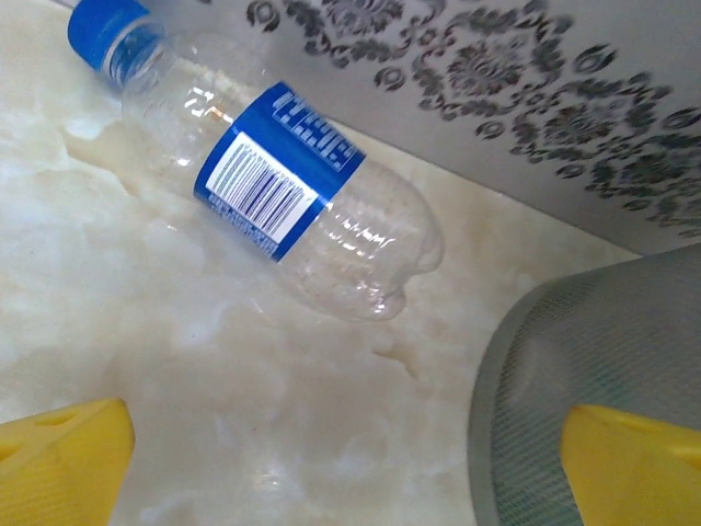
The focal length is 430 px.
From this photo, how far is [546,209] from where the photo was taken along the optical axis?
11.03 inches

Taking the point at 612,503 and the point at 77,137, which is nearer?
the point at 612,503

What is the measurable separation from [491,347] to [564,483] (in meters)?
0.080

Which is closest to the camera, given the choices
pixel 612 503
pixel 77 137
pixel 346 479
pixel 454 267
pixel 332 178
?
pixel 612 503

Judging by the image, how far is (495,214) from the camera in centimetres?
26.5

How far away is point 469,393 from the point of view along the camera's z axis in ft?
0.756

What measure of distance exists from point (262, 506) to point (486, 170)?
207 millimetres

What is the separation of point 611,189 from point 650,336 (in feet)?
0.397

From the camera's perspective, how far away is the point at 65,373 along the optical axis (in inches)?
6.09

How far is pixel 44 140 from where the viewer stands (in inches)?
6.53

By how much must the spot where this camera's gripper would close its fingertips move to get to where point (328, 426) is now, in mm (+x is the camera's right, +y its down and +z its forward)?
(-8, 38, 100)

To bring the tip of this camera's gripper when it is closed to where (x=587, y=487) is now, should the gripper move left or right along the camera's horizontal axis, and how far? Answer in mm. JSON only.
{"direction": "right", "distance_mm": 48}

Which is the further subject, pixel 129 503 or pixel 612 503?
pixel 129 503

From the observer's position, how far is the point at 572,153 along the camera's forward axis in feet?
0.739

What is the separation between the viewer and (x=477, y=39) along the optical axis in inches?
6.61

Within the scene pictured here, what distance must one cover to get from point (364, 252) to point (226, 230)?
2.71 inches

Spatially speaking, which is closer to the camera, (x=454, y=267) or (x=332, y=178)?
(x=332, y=178)

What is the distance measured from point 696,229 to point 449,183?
17.4 cm

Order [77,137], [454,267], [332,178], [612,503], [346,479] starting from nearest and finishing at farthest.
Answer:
[612,503], [332,178], [77,137], [346,479], [454,267]

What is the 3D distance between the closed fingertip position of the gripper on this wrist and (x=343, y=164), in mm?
91

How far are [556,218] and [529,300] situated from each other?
7.5cm

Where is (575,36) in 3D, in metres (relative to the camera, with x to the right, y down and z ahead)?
(0.087, -0.086, 0.159)

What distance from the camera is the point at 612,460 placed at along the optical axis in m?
0.078

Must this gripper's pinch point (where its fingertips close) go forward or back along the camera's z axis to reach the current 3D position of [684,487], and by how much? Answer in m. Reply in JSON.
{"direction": "back", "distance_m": 0.031}

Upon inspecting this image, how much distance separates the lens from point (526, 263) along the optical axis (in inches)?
10.58

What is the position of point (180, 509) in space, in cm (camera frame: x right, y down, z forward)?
(-6.2, 9.2, 16.2)

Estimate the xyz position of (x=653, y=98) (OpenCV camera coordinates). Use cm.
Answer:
(13.2, -7.2, 18.1)
